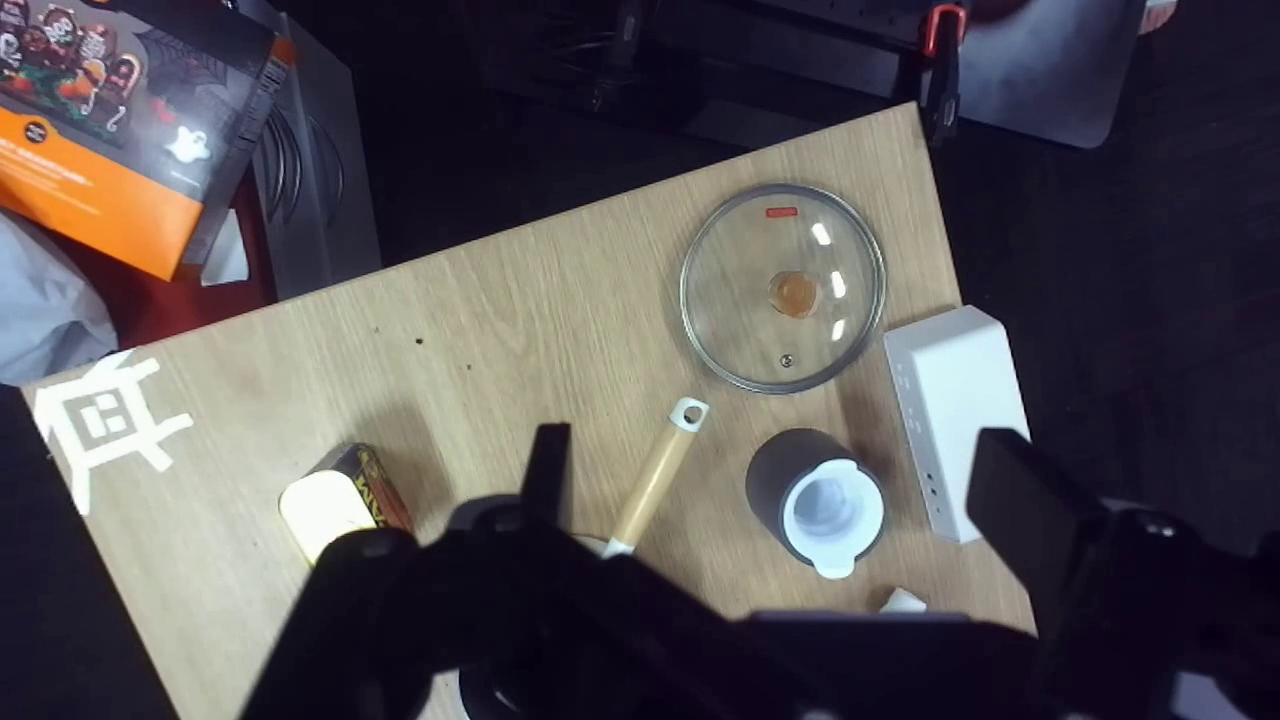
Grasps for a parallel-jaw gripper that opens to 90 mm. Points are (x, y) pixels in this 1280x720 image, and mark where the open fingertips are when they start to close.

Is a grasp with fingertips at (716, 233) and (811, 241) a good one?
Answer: No

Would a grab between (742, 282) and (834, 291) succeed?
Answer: Yes

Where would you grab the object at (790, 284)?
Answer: [[779, 326], [797, 258]]

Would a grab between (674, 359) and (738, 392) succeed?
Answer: No

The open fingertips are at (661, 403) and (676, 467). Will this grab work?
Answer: No

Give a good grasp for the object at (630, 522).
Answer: [[614, 456], [698, 464]]

